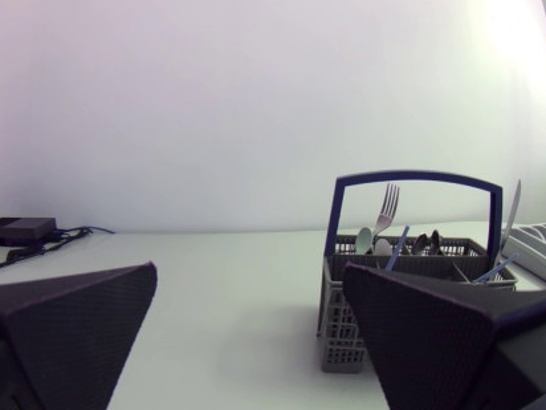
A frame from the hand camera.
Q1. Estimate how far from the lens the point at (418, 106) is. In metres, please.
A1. 0.803

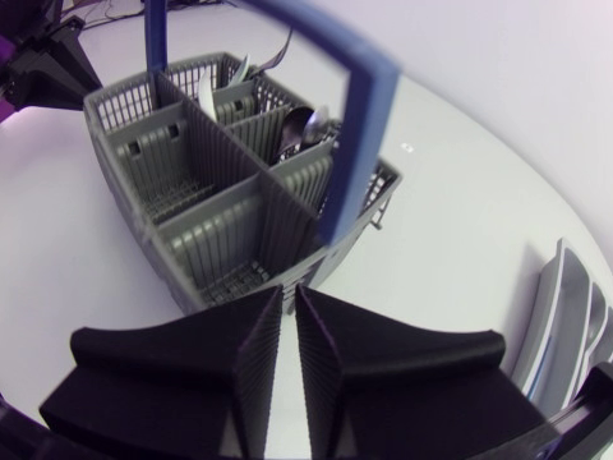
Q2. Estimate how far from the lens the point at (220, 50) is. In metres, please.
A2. 0.488

